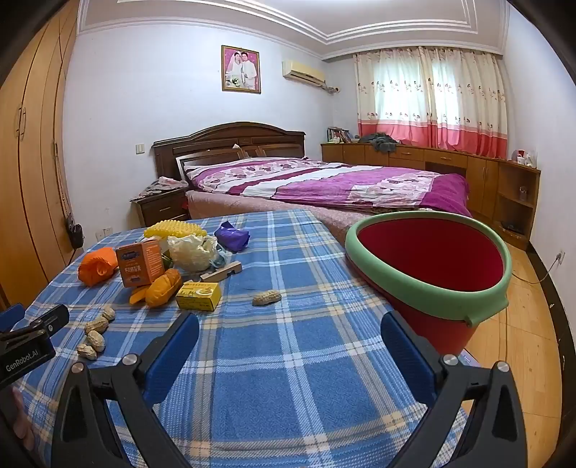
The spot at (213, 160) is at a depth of 2032 mm.
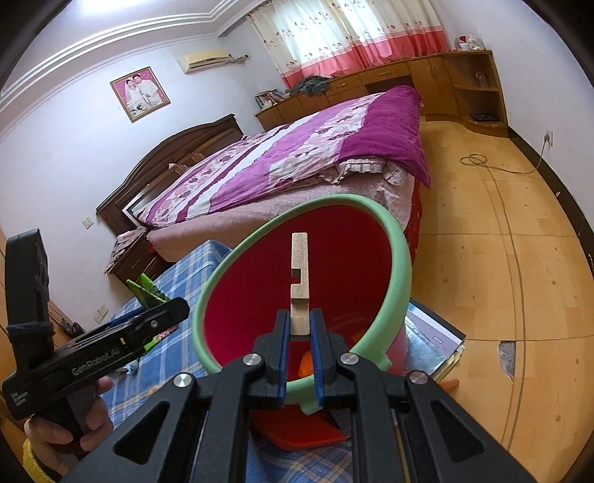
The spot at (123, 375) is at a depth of 268 mm.
